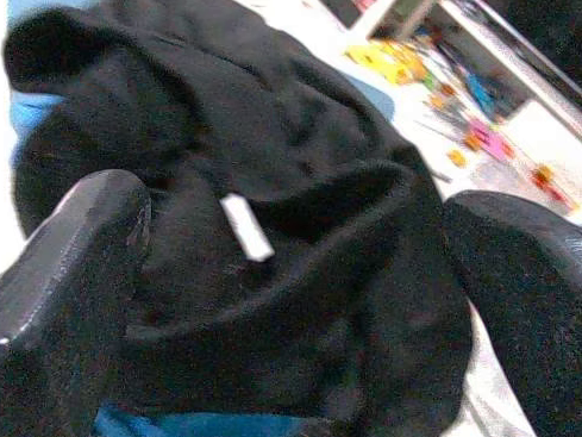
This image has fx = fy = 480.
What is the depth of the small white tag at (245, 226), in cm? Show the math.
True size ~ 3.4 cm
Endpoints: (228, 194), (264, 260)
Size in the image = sqrt((264 - 228)**2 + (260 - 194)**2) = 75 px
Depth = focal length * true size / size in the image = 480 * 3.4 / 75 = 21.8 cm
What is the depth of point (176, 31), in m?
0.27
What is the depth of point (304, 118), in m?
0.25
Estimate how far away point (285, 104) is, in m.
0.25
